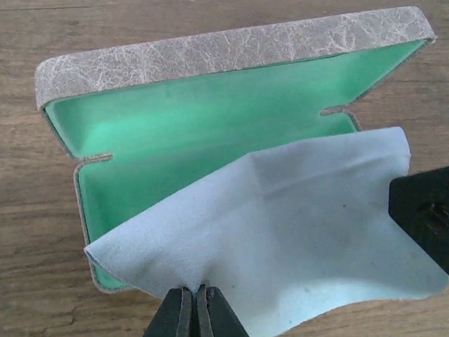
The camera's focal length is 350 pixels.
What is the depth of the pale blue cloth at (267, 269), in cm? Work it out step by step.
Real size ≈ 5.5 cm
Opposite edges: (239, 159), (284, 331)
Apparent size = √((284 − 239)² + (331 − 159)²) = 178 px
Depth = focal length × real size ÷ apparent size = 350 × 5.5 ÷ 178 = 10.8 cm
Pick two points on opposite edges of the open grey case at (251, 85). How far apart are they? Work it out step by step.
Real size ≈ 16.4 cm
Opposite edges: (66, 152), (428, 23)
Apparent size = √((428 − 66)² + (152 − 23)²) = 384 px
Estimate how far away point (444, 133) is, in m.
0.228
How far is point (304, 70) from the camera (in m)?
0.156
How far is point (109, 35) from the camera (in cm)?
22.9
